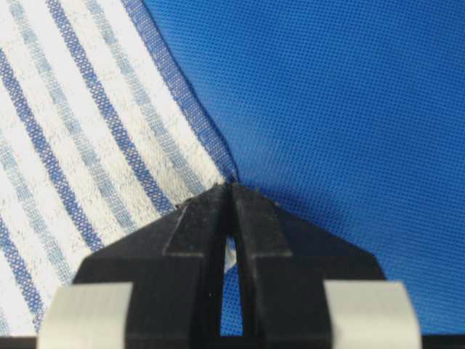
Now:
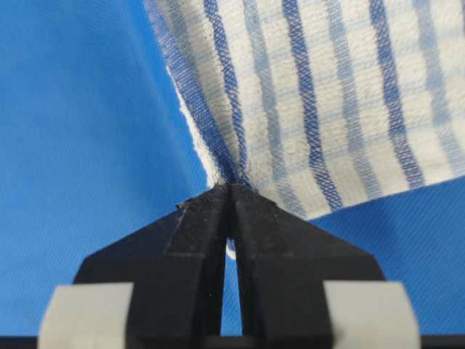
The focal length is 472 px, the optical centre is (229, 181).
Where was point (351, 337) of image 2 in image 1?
on the gripper
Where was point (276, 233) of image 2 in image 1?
on the gripper
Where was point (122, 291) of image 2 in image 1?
on the gripper
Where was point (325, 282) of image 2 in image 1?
on the gripper
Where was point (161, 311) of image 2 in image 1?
on the gripper
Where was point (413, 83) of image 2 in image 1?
out of view
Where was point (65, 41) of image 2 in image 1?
out of view
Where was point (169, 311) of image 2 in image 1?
on the gripper
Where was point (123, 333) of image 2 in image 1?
on the gripper
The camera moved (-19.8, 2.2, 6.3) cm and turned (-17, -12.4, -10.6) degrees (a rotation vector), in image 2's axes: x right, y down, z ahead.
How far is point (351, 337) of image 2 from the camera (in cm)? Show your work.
In image 1: it moves with the camera, so can't triangulate
Depth: about 7.5 cm
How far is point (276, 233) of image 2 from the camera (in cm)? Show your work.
In image 1: it moves with the camera, so can't triangulate
Depth: about 10.3 cm
